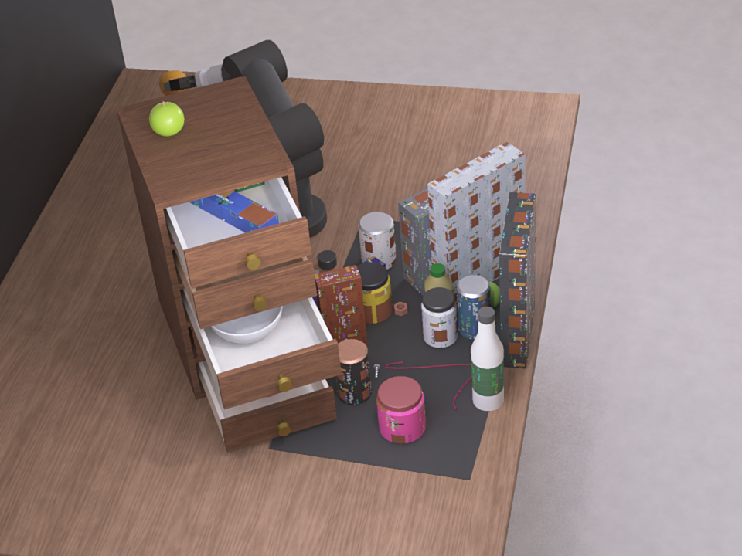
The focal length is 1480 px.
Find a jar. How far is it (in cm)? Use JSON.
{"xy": [401, 409], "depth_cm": 272.8}
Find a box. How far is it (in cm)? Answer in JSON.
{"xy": [517, 279], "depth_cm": 276.1}
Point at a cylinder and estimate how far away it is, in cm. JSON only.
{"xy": [327, 259], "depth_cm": 316.7}
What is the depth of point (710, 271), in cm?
426.3
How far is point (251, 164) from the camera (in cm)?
265.6
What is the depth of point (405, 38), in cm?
528.5
